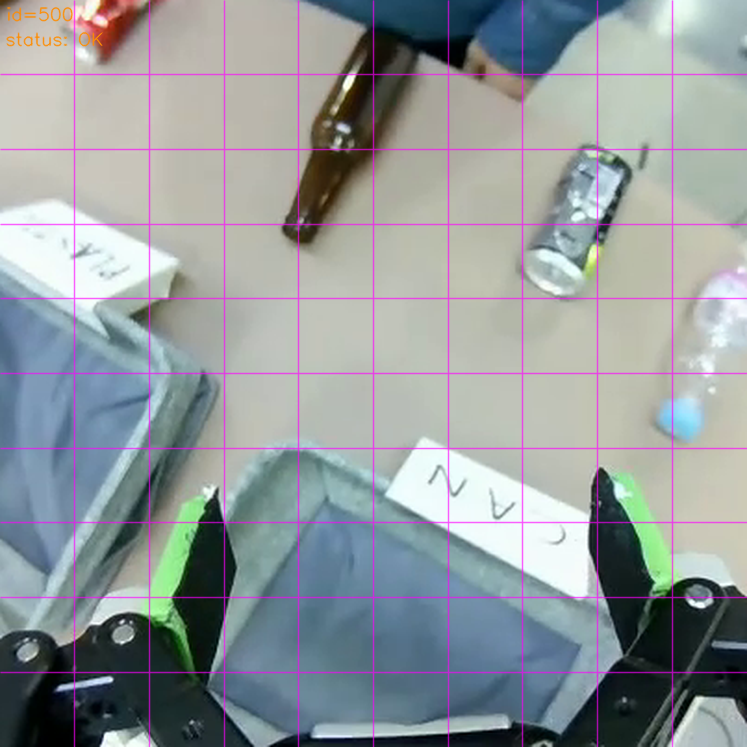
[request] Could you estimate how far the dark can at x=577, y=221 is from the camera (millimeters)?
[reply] 475 millimetres
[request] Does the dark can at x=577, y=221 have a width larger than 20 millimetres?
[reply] Yes
